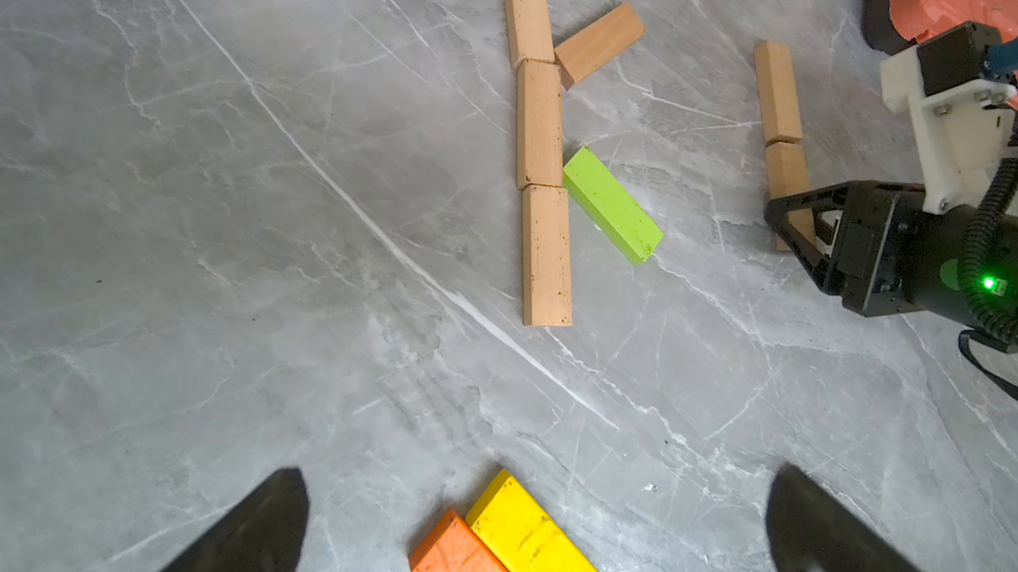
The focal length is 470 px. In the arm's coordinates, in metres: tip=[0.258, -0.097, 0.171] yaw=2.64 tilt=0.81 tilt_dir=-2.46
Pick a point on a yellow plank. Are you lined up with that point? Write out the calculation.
Yellow plank: at (547, 559)
Going straight down, the gripper lands at: (416, 420)
Gap right in the picture ≈ 0.065 m
Gap up in the picture ≈ -0.061 m
Picture right, in the arm's axes = (cos(yaw), sin(yaw)) = (cos(2.64), sin(2.64)) = (-0.877, 0.481)
Picture up, in the arm's axes = (-sin(yaw), cos(yaw)) = (-0.481, -0.877)
Move = gap right × picture right + gap up × picture up = 0.065 × (-0.877, 0.481) + (-0.061) × (-0.481, -0.877) = (-0.028, 0.085) m
Goal = tip + move = (0.258, -0.097) + (-0.028, 0.085) = (0.230, -0.012) m
Length of the move = √((-0.028)² + 0.085²) = 0.089 m
Lined up (within 0.02 m)? 0.089 ≥ 0.02, so no
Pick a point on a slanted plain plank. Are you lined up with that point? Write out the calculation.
Slanted plain plank: at (597, 41)
Going straight down, the gripper lands at: (416, 420)
Gap right in the picture ≈ 0.103 m
Gap up in the picture ≈ 0.221 m
Picture right, in the arm's axes = (cos(yaw), sin(yaw)) = (cos(2.64), sin(2.64)) = (-0.877, 0.481)
Picture up, in the arm's axes = (-sin(yaw), cos(yaw)) = (-0.481, -0.877)
Move = gap right × picture right + gap up × picture up = 0.103 × (-0.877, 0.481) + 0.221 × (-0.481, -0.877) = (-0.197, -0.144) m
Goal = tip + move = (0.258, -0.097) + (-0.197, -0.144) = (0.061, -0.241) m
Length of the move = √((-0.197)² + (-0.144)²) = 0.244 m
Lined up (within 0.02 m)? 0.244 ≥ 0.02, so no
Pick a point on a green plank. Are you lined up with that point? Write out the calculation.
Green plank: at (613, 204)
Going straight down, the gripper lands at: (416, 420)
Gap right in the picture ≈ 0.111 m
Gap up in the picture ≈ 0.116 m
Picture right, in the arm's axes = (cos(yaw), sin(yaw)) = (cos(2.64), sin(2.64)) = (-0.877, 0.481)
Picture up, in the arm's axes = (-sin(yaw), cos(yaw)) = (-0.481, -0.877)
Move = gap right × picture right + gap up × picture up = 0.111 × (-0.877, 0.481) + 0.116 × (-0.481, -0.877) = (-0.153, -0.048) m
Goal = tip + move = (0.258, -0.097) + (-0.153, -0.048) = (0.105, -0.145) m
Length of the move = √((-0.153)² + (-0.048)²) = 0.160 m
Lined up (within 0.02 m)? 0.160 ≥ 0.02, so no
